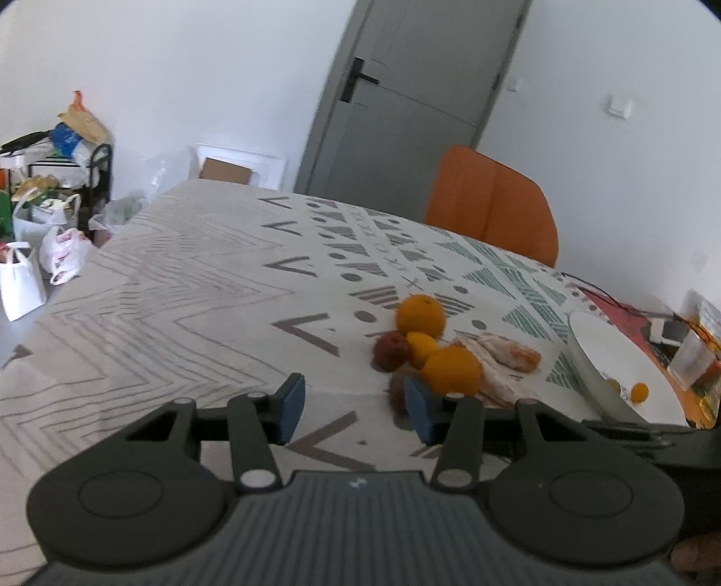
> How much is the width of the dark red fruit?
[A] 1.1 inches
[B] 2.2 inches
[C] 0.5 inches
[A]
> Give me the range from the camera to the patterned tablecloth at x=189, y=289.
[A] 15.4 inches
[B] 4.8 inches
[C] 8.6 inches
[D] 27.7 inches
[C]
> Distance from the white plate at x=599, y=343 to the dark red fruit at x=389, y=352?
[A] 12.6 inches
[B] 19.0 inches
[A]
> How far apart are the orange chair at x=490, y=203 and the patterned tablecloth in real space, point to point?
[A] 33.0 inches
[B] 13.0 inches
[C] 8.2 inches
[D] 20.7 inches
[A]
